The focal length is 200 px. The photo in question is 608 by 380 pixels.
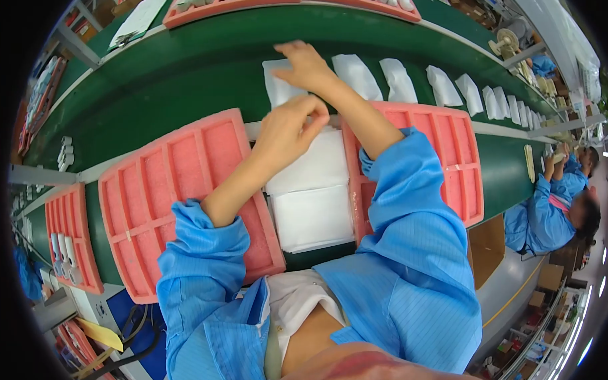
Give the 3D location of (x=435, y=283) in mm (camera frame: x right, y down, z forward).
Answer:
(143, 105, 172)

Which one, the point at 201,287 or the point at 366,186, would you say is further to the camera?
the point at 366,186

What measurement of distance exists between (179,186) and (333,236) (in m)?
0.33

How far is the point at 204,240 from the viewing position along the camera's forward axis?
0.883ft

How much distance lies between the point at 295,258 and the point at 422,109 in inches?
18.29

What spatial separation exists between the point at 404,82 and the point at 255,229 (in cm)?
48.7

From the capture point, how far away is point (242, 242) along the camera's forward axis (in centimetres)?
33.0

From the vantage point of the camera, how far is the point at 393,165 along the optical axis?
28.1 centimetres

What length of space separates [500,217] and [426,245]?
111.2 cm

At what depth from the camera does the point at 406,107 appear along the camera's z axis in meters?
0.41

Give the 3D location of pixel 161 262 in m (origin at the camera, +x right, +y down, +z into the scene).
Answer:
(-0.229, 0.113, 0.250)

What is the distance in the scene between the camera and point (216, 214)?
276 millimetres

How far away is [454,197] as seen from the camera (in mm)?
429

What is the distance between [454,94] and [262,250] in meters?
0.67

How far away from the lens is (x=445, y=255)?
19.1cm

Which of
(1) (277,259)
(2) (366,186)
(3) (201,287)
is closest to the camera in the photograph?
(3) (201,287)

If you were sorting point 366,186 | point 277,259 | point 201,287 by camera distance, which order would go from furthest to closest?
point 366,186 → point 277,259 → point 201,287

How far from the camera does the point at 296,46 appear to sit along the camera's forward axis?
0.991 ft

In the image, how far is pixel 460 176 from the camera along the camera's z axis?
436 millimetres

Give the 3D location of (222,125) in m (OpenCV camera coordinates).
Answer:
(-0.160, -0.124, 0.360)

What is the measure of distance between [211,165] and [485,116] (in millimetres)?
910

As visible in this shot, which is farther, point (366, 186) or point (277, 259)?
point (366, 186)
